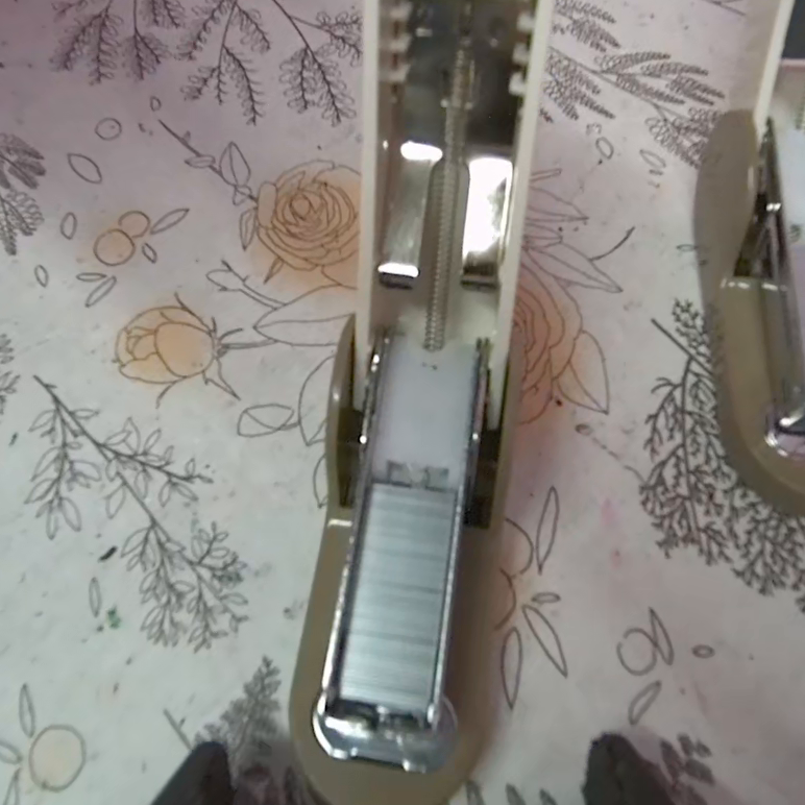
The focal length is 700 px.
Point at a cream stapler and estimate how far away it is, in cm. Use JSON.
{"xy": [390, 697], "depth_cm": 9.0}
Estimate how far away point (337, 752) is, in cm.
9.4
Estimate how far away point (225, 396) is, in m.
0.128
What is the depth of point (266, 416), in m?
0.126
